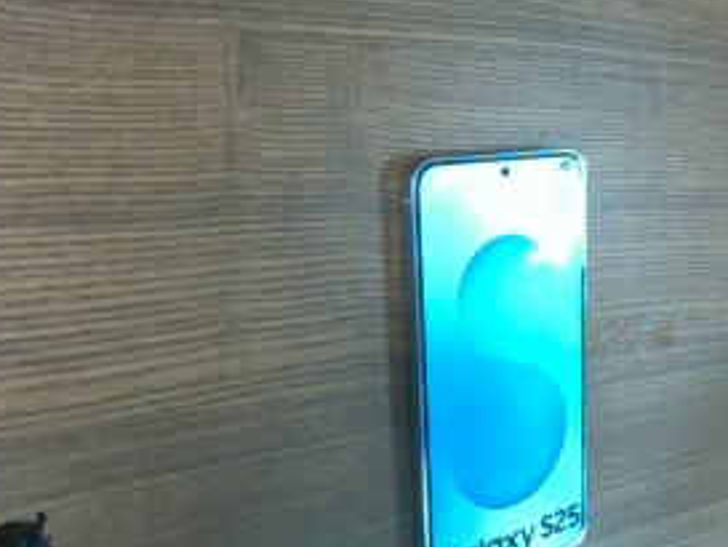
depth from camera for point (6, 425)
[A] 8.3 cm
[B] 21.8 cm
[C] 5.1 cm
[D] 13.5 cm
[B]
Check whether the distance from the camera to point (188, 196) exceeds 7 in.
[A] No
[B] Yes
[B]
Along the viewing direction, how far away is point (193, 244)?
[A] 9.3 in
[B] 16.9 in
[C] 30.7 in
[A]
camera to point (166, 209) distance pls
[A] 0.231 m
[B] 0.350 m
[A]
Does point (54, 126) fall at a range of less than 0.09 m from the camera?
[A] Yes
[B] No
[B]
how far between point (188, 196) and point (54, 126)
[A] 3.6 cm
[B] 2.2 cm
[A]
